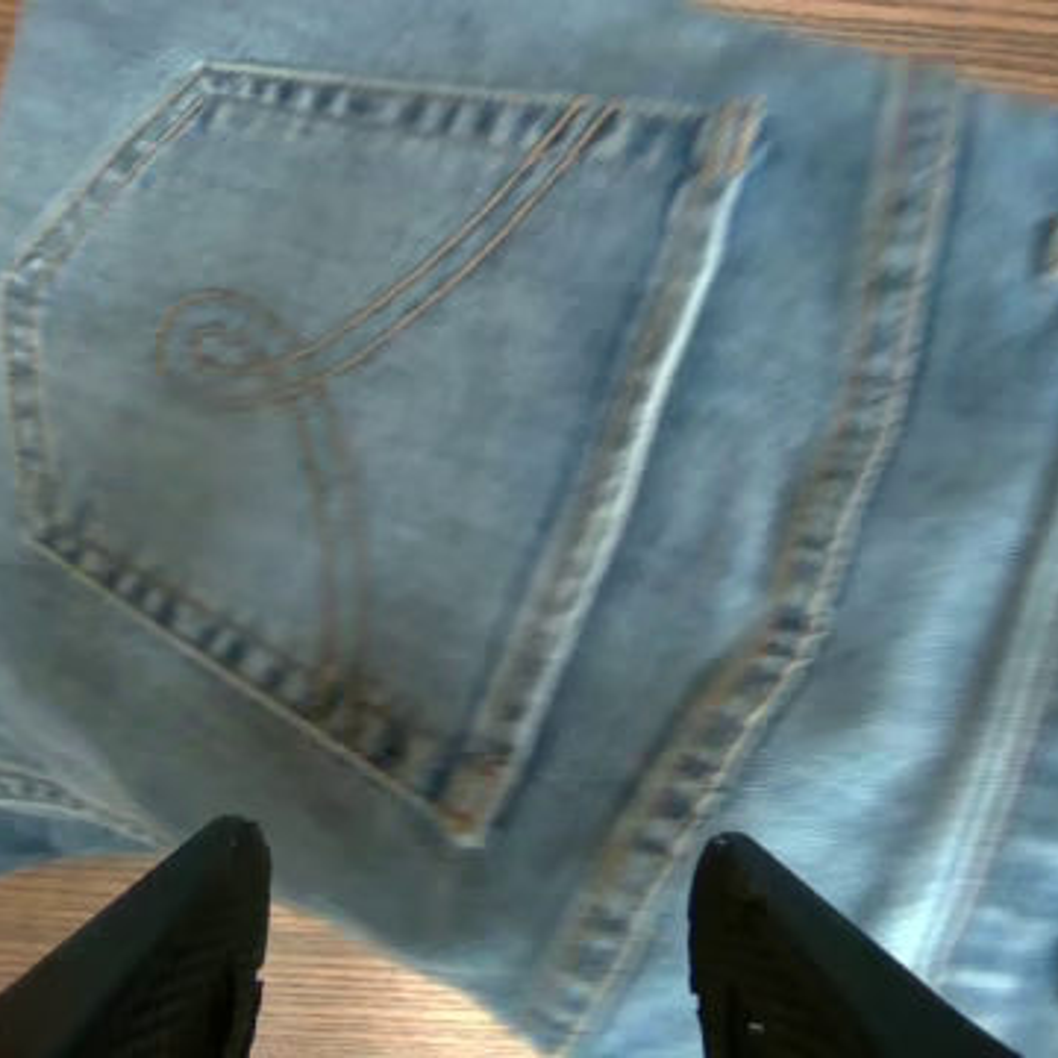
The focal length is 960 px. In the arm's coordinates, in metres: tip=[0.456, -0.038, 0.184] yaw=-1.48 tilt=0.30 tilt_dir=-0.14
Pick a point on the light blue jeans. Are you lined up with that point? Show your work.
Light blue jeans: pixel (656, 430)
Spot straight below the gripper: (438, 555)
Error right in the image: about 0.059 m
Error up in the image: about 0.035 m
Image right, in the arm's axes = (cos(yaw), sin(yaw)) = (cos(-1.48), sin(-1.48)) = (0.091, -0.996)
Image up, in the arm's axes = (-sin(yaw), cos(yaw)) = (0.996, 0.091)
Move = error right * image right + error up * image up = 0.059 * (0.091, -0.996) + 0.035 * (0.996, 0.091) = (0.040, -0.056) m
Target = tip + move = (0.456, -0.038) + (0.040, -0.056) = (0.496, -0.094) m
Distance to move = sqrt(0.040^2 + (-0.056)^2) = 0.069 m
Lined up (within 0.02 m)? 0.069 >= 0.02, so no
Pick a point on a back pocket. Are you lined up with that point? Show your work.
Back pocket: pixel (351, 295)
Spot straight below the gripper: (438, 555)
Error right in the image: about -0.024 m
Error up in the image: about 0.070 m
Image right, in the arm's axes = (cos(yaw), sin(yaw)) = (cos(-1.48), sin(-1.48)) = (0.091, -0.996)
Image up, in the arm's axes = (-sin(yaw), cos(yaw)) = (0.996, 0.091)
Move = error right * image right + error up * image up = -0.024 * (0.091, -0.996) + 0.070 * (0.996, 0.091) = (0.068, 0.030) m
Target = tip + move = (0.456, -0.038) + (0.068, 0.030) = (0.524, -0.008) m
Distance to move = sqrt(0.068^2 + 0.030^2) = 0.074 m
Lined up (within 0.02 m)? 0.074 >= 0.02, so no
